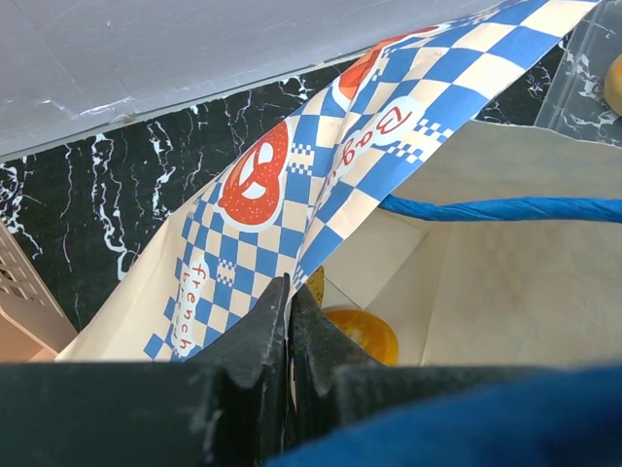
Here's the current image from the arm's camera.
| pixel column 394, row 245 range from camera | 0.344 metres. |
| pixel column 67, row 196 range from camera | 0.412 metres. |
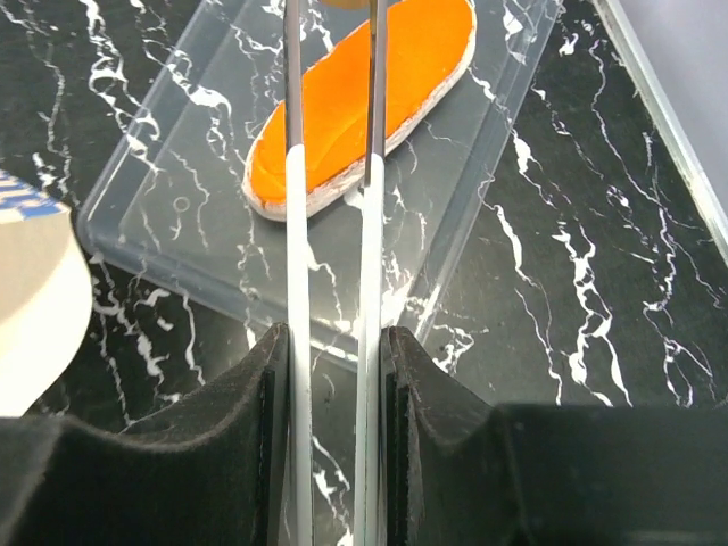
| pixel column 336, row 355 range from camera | 0.338 metres. |
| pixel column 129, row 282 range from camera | 0.341 metres. |
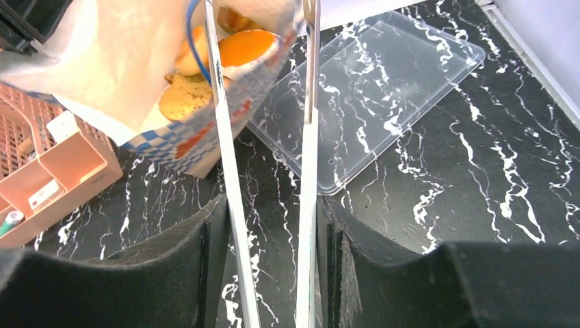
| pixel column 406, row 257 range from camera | 0.070 metres. |
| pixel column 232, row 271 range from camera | 0.427 metres. |
